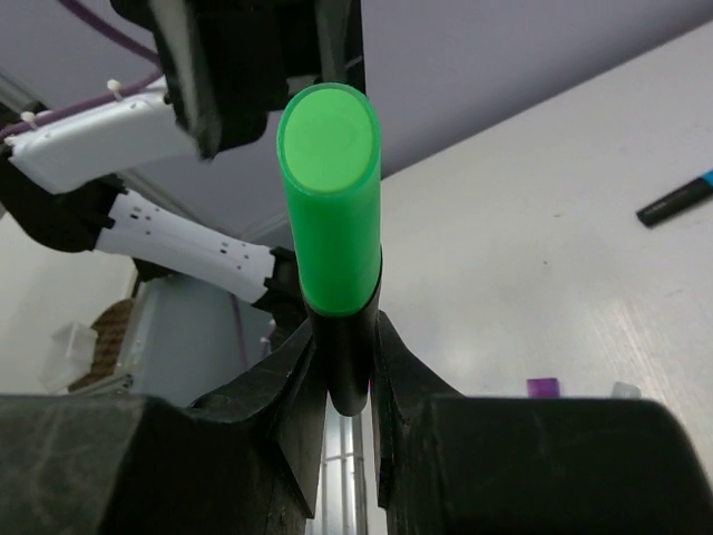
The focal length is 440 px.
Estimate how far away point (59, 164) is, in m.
0.387
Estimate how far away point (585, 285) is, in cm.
50.2
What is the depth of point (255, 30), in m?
0.218
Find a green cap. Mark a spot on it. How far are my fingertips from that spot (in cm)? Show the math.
Where the fingertips would meet: at (349, 319), depth ≈ 14.9 cm
Green cap: at (328, 134), depth ≈ 6.5 cm
Ahead = object depth - fingertip depth = 6.5 - 14.9 = -8.4 cm
Right of the fingertips ≈ 0.0 cm
Down from the fingertips ≈ -3.8 cm
Straight-line distance = √(ahead² + right² + down²) = √((-8.4)² + 0.0² + (-3.8)²) = 9.2 cm
